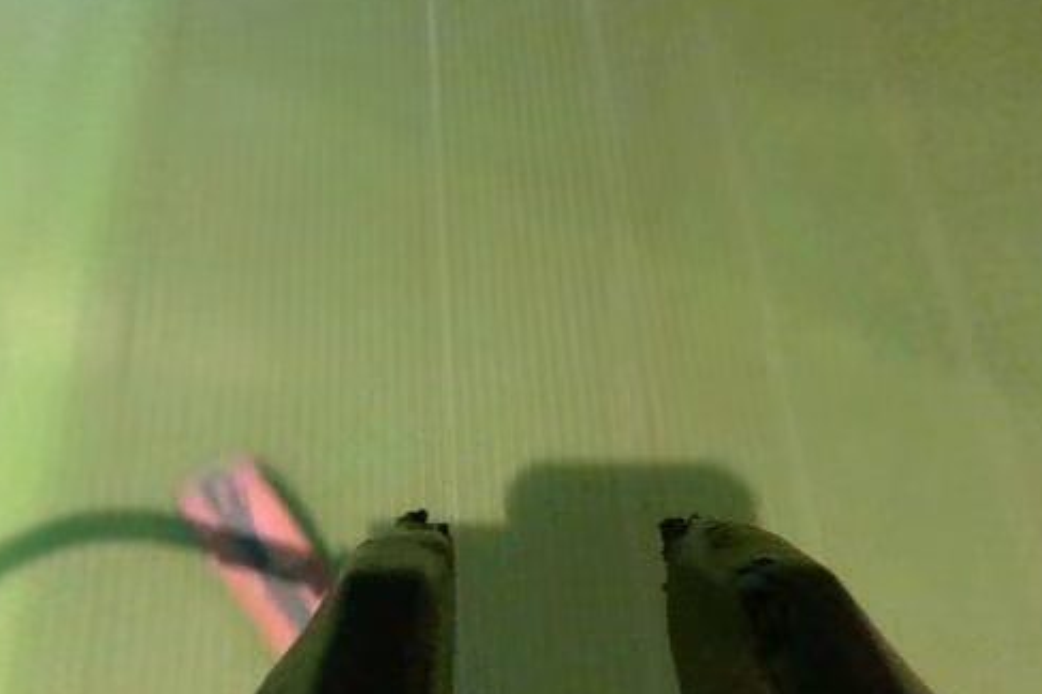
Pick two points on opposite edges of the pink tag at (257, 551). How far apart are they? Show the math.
True size ≈ 1.7 cm
Edges: (220, 577), (303, 521)
Size in pixels = √((303 − 220)² + (577 − 521)²) = 100 px
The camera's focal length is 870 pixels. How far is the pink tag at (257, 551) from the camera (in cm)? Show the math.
Depth = focal length × true size / size in pixels = 870 × 1.7 / 100 = 14.8 cm
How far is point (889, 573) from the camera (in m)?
0.16
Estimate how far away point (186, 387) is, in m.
0.16
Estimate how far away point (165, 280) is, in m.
0.17
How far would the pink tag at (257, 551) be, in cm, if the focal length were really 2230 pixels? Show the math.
Depth = focal length × true size / size in pixels = 2230 × 1.7 / 100 = 37.9 cm
